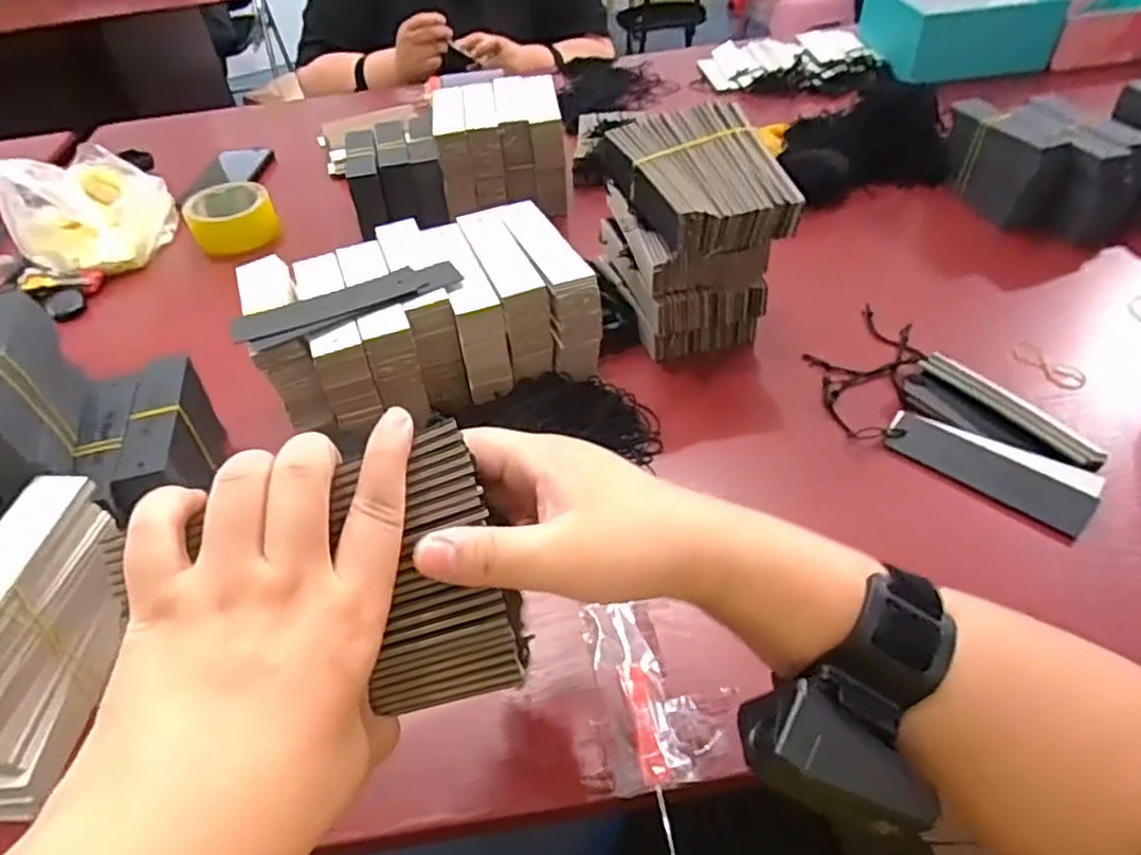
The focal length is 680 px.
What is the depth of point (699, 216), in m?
0.503
